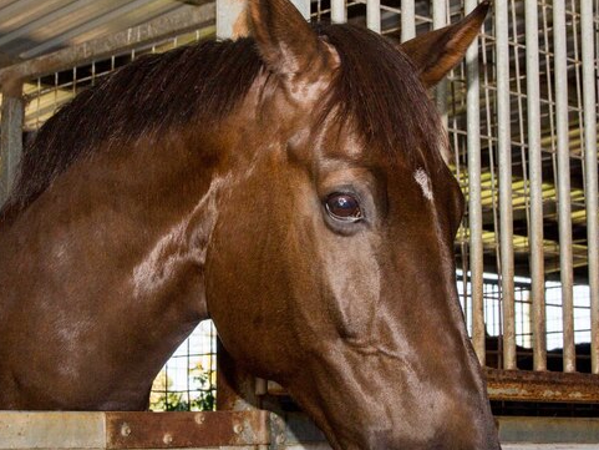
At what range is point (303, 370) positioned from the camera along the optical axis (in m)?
1.60

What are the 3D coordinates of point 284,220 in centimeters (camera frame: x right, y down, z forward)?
(-2, -1, 163)

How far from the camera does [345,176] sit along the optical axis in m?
1.57

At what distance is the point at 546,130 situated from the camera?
7320 mm

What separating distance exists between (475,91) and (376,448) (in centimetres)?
114

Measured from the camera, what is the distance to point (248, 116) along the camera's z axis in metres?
1.75

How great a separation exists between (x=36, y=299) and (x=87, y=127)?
14.3 inches

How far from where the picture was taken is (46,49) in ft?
23.0

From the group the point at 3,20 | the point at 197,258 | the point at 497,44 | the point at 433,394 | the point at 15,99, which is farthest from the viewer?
the point at 3,20

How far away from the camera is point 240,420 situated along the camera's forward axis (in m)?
1.74

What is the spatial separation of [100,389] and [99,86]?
2.02 feet

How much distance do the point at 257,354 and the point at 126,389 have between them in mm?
337

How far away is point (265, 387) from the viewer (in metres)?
1.84

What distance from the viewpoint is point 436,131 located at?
65.3 inches

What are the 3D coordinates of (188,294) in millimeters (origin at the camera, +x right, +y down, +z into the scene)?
(-202, 127, 1802)

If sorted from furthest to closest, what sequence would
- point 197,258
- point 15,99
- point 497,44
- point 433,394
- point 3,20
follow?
point 3,20 → point 15,99 → point 497,44 → point 197,258 → point 433,394

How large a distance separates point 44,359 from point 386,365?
69 centimetres

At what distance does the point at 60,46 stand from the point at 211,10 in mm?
3867

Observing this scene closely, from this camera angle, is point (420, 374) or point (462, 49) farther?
point (462, 49)

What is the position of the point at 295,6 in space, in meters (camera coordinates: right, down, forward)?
(-0.01, -0.39, 1.81)

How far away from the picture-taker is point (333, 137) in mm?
1619

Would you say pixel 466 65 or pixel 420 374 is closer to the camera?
pixel 420 374

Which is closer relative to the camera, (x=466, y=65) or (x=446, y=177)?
(x=446, y=177)
